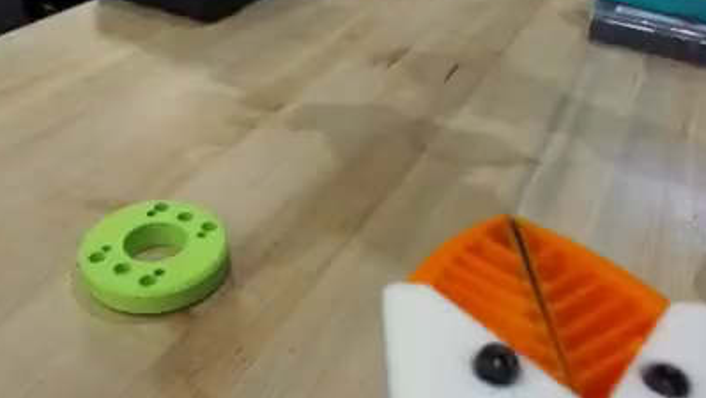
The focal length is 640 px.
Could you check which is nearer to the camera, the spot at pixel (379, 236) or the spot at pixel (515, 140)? the spot at pixel (379, 236)
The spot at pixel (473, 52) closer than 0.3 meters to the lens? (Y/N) N
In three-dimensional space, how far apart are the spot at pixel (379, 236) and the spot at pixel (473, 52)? 0.352 meters
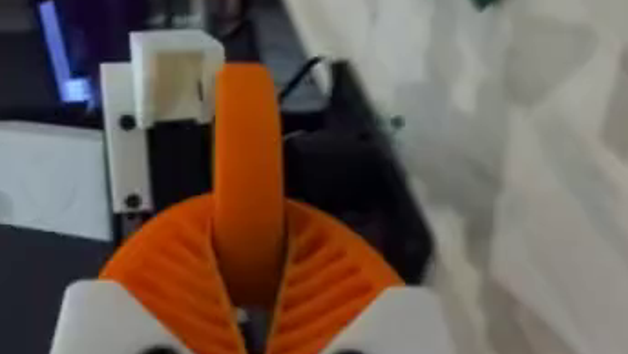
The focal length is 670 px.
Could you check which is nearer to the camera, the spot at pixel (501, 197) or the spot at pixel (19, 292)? the spot at pixel (501, 197)
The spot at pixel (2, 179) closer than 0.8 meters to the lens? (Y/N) Y
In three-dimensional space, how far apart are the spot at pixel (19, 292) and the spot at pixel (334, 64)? 1.750 meters
